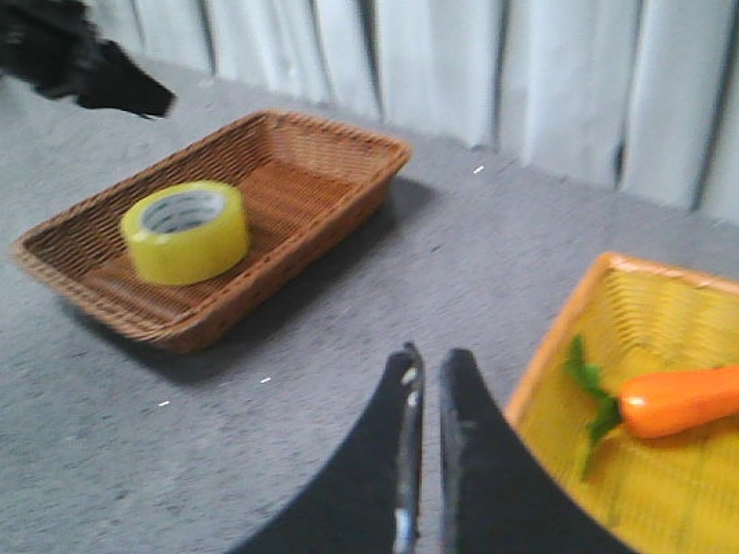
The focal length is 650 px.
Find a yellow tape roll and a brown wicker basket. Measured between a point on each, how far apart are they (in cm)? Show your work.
Yellow tape roll: pixel (185, 234), depth ≈ 59.4 cm
Brown wicker basket: pixel (313, 179), depth ≈ 75.5 cm
Offset across the image ≈ 10.6 cm
Depth offset = 75.5 - 59.4 = 16.1 cm
Distance = √(offset across the image² + depth offset²) = √(10.6² + 16.1²) = 19.3 cm
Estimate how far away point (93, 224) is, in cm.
64.4
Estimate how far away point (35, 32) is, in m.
0.440
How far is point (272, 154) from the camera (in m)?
0.795
